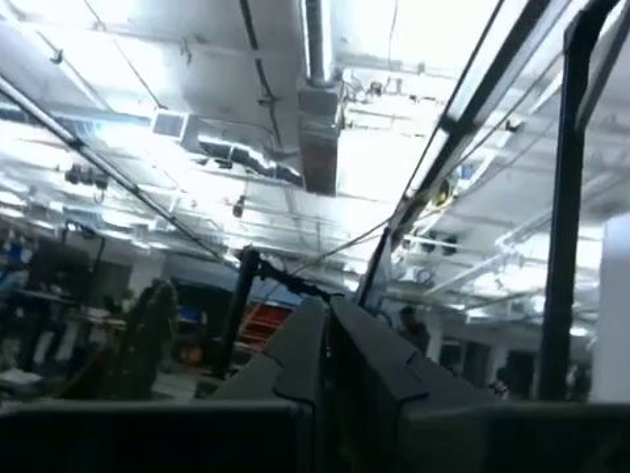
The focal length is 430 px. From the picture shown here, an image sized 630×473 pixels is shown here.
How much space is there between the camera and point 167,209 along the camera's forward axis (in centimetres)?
525.3

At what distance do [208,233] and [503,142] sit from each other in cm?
361.1

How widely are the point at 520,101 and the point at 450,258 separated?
2.619 meters

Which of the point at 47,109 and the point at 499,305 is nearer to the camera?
the point at 47,109

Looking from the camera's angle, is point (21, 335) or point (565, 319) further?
point (21, 335)

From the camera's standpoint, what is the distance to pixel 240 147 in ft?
12.942

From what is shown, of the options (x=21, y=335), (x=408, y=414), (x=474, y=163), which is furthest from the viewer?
(x=21, y=335)

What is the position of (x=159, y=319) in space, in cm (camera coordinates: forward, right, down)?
(55.1, -20.7, 11.1)

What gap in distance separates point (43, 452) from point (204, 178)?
5197mm

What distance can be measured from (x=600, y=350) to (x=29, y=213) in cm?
632.3

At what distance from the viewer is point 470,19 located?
247.2 cm

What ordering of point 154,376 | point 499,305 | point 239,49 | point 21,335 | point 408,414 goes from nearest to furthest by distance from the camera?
point 408,414 < point 154,376 < point 239,49 < point 21,335 < point 499,305

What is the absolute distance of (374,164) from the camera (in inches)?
158.53

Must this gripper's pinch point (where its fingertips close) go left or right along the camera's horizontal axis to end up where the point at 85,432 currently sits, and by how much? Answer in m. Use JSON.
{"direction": "left", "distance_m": 0.022}

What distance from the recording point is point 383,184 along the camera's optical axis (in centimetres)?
431.6

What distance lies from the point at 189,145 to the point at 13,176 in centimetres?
295.2

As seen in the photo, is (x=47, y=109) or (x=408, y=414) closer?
(x=408, y=414)

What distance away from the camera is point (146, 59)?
3.289m

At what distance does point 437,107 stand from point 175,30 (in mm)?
1985

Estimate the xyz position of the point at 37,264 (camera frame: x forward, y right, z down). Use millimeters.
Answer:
(4312, -2953, 299)

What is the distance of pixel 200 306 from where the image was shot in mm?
5132

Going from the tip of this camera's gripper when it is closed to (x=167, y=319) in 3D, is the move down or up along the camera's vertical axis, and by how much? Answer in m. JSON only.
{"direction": "down", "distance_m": 0.092}

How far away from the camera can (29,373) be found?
4.152m

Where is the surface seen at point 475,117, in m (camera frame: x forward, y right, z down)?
(2.151, 0.790, -0.587)

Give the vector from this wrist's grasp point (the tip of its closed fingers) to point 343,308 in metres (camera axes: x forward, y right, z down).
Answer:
(-0.013, 0.003, -0.004)

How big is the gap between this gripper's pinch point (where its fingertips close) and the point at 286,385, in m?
0.048

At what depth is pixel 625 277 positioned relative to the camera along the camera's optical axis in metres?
3.673
